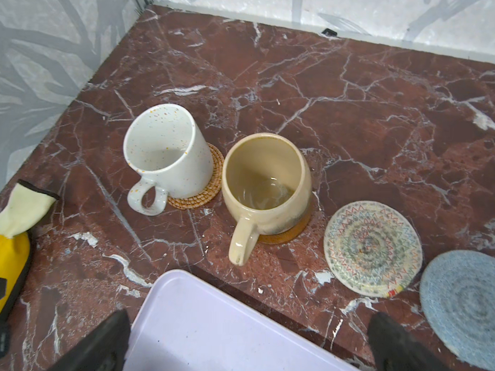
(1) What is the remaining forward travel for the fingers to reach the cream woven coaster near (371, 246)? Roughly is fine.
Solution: About 17 centimeters along the axis.
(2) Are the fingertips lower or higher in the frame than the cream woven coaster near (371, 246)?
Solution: In the frame, the fingertips appear lower than the cream woven coaster near (371, 246).
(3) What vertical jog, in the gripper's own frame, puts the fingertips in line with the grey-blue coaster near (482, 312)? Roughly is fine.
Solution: The up/down offset of the grey-blue coaster near (482, 312) from the tool axis, in the gripper's frame, is 13 centimeters down.
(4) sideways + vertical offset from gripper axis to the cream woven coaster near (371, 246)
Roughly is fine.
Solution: You'd move 15 centimeters to the right and 10 centimeters down.
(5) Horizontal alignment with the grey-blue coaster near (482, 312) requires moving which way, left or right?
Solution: For the grey-blue coaster near (482, 312), it's right.
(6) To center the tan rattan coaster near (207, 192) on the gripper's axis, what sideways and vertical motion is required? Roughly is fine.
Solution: The in-plane displacement from the gripper axis to the tan rattan coaster near (207, 192) amounts to 6 centimeters to the left and 8 centimeters down.
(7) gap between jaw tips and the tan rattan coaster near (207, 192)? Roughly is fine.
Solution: About 27 centimeters.
